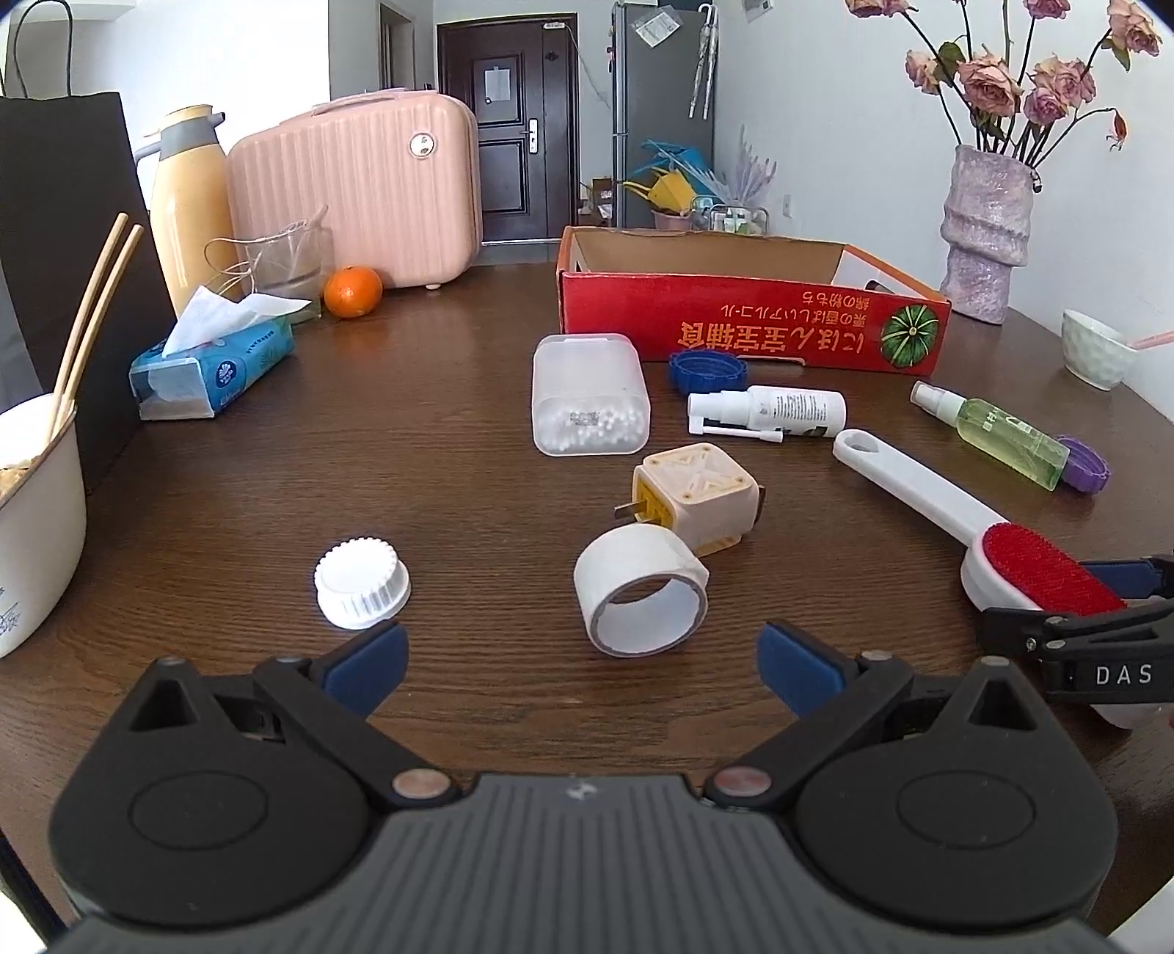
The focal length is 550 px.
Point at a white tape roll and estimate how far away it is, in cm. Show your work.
Position in the image: (629, 555)
Edges: (579, 605), (707, 572)
Span in the image = √((707 - 579)² + (605 - 572)²) = 132 px
Actual span ≈ 4.5 cm
Distance = focal length · actual span / span in the image = 550 · 4.5 / 132 = 18.8 cm
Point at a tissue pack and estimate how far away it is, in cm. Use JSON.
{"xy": [197, 382], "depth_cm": 34.4}
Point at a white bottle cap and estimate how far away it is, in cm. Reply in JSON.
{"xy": [360, 581], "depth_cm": 20.6}
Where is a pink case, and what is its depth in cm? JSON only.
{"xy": [389, 160], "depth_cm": 49.9}
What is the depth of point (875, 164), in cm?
112.5
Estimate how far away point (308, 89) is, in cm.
193.6
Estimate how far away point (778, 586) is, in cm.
22.4
